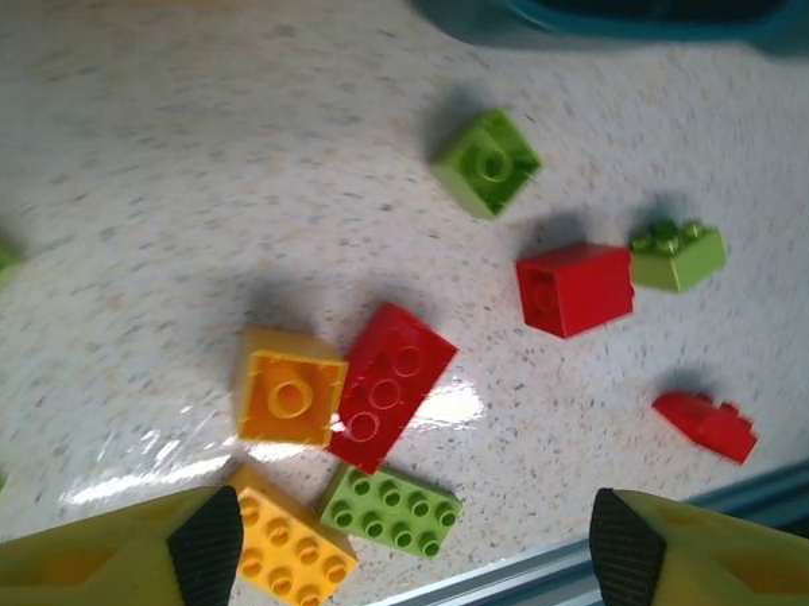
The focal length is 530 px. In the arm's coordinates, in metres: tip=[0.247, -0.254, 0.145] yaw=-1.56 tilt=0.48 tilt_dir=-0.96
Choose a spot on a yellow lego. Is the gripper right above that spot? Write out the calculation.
Yellow lego: at (295, 558)
Where the gripper would land: (307, 371)
Error right in the image ≈ -0.005 m
Error up in the image ≈ -0.086 m
Image right, in the arm's axes = (cos(yaw), sin(yaw)) = (cos(-1.56), sin(-1.56)) = (0.011, -1.000)
Image up, in the arm's axes = (-sin(yaw), cos(yaw)) = (1.000, 0.011)
Move = error right × image right + error up × image up = -0.005 × (0.011, -1.000) + (-0.086) × (1.000, 0.011) = (-0.086, 0.004) m
Target = tip + move = (0.247, -0.254) + (-0.086, 0.004) = (0.161, -0.250) m
Length of the move = √((-0.086)² + 0.004²) = 0.086 m
Lined up (within 0.02 m)? 0.086 ≥ 0.02, so no
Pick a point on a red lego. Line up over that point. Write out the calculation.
Red lego: at (398, 357)
Where the gripper would land: (307, 371)
Error right in the image ≈ 0.040 m
Error up in the image ≈ -0.004 m
Image right, in the arm's axes = (cos(yaw), sin(yaw)) = (cos(-1.56), sin(-1.56)) = (0.011, -1.000)
Image up, in the arm's axes = (-sin(yaw), cos(yaw)) = (1.000, 0.011)
Move = error right × image right + error up × image up = 0.040 × (0.011, -1.000) + (-0.004) × (1.000, 0.011) = (-0.004, -0.040) m
Target = tip + move = (0.247, -0.254) + (-0.004, -0.040) = (0.243, -0.294) m
Length of the move = √((-0.004)² + (-0.040)²) = 0.040 m
Already lined up (within 0.02 m)? 0.040 ≥ 0.02, so no
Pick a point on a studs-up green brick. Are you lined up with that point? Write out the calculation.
Studs-up green brick: at (388, 508)
Where the gripper would land: (307, 371)
Error right in the image ≈ 0.037 m
Error up in the image ≈ -0.075 m
Image right, in the arm's axes = (cos(yaw), sin(yaw)) = (cos(-1.56), sin(-1.56)) = (0.011, -1.000)
Image up, in the arm's axes = (-sin(yaw), cos(yaw)) = (1.000, 0.011)
Move = error right × image right + error up × image up = 0.037 × (0.011, -1.000) + (-0.075) × (1.000, 0.011) = (-0.075, -0.038) m
Target = tip + move = (0.247, -0.254) + (-0.075, -0.038) = (0.172, -0.292) m
Length of the move = √((-0.075)² + (-0.038)²) = 0.084 m
Lined up (within 0.02 m)? 0.084 ≥ 0.02, so no
